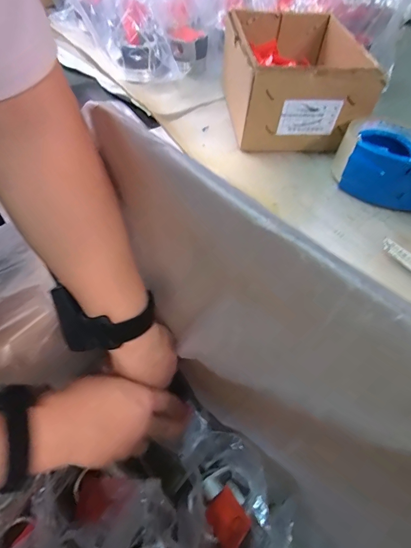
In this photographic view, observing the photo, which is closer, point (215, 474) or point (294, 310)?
point (294, 310)

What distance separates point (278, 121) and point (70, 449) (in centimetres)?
39.7

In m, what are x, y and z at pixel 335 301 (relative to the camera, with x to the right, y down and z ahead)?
(0.057, 0.012, 0.151)

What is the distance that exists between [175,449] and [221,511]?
8.1cm

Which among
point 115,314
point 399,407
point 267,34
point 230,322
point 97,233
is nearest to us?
point 399,407

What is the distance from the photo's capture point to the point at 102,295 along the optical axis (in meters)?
0.277

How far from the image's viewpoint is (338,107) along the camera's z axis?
0.399 metres

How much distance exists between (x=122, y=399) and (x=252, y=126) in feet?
1.081

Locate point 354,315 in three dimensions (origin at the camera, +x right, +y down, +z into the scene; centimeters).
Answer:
(6.3, 1.8, 14.7)

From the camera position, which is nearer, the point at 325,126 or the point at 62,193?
the point at 62,193

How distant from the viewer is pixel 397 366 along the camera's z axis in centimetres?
14.5

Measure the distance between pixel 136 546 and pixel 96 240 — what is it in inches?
12.54

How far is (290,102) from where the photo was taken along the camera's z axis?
39.3cm

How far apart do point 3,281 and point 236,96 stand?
1.186 feet

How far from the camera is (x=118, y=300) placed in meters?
0.279

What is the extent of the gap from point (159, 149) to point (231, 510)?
36.8 centimetres

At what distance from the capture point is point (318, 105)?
1.304ft

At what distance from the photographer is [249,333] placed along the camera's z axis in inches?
8.48

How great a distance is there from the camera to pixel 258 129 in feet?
1.363

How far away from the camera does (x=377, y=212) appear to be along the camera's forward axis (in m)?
0.388

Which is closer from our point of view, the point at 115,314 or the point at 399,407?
the point at 399,407

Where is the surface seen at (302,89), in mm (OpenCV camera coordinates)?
(104, -199, 386)

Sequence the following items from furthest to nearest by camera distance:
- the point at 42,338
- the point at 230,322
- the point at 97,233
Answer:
the point at 42,338 > the point at 97,233 > the point at 230,322
